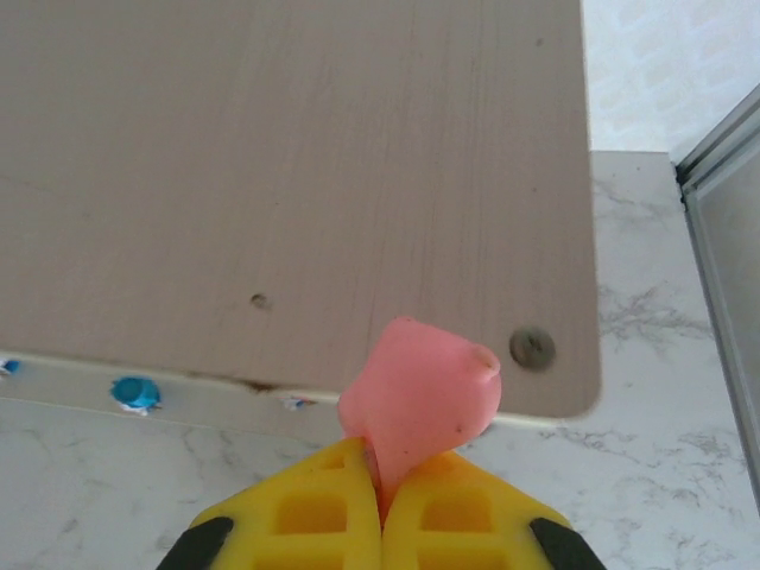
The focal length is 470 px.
Does the dark screw at (532,347) measure less than 3 centimeters from side to side?
1) Yes 2) No
Answer: 1
Tell me the distance between the camera and the top board at (297,178).
1) 26 centimeters 2) 15 centimeters
Answer: 2
Distance of the pink pig-like toy at (422,398) from the lens?
1) 37 centimeters 2) 18 centimeters 3) 79 centimeters 4) 8 centimeters
Answer: 4
What's the depth to the dark screw at (532,347)?
1) 20 centimeters 2) 13 centimeters
Answer: 2
